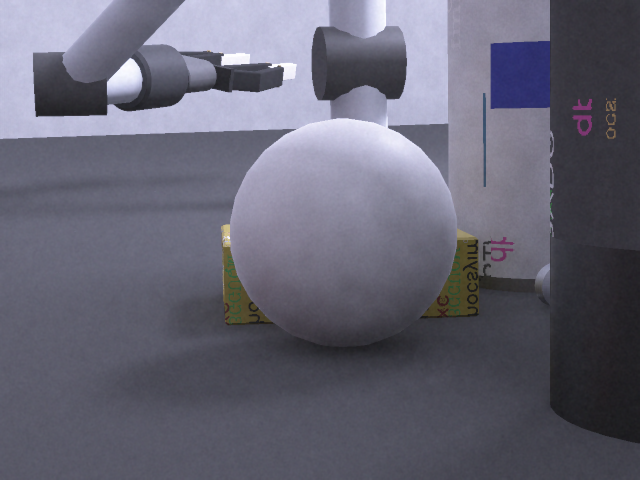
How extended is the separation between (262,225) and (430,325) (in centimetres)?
8.3

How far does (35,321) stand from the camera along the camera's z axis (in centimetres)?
40.0

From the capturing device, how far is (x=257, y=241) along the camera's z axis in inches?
12.74

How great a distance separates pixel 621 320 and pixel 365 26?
2.116ft

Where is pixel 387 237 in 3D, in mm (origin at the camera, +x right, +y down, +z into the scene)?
(18, -1, 315)

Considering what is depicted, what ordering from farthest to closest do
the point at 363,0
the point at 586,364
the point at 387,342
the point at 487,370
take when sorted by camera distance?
the point at 363,0 → the point at 387,342 → the point at 487,370 → the point at 586,364

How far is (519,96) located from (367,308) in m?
0.143

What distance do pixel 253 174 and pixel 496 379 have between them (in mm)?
90

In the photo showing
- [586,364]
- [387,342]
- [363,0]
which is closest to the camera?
[586,364]

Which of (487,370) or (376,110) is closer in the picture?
(487,370)

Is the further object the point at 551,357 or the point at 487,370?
the point at 487,370

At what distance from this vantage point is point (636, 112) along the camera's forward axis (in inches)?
9.27

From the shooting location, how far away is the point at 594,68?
0.798ft

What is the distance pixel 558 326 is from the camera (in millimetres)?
263

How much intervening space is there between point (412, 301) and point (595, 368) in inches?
3.33

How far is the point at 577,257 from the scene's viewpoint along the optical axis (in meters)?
0.253

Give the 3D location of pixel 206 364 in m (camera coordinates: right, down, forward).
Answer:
(-0.032, 0.035, 0.327)

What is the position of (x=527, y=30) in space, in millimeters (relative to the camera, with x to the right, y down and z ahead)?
(75, -76, 426)

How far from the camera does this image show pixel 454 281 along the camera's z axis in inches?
15.37

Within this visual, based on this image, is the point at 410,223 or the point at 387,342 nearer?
the point at 410,223

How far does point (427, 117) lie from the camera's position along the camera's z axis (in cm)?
522.0

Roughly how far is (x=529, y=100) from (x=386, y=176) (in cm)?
12.8

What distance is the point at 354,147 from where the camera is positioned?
12.70 inches
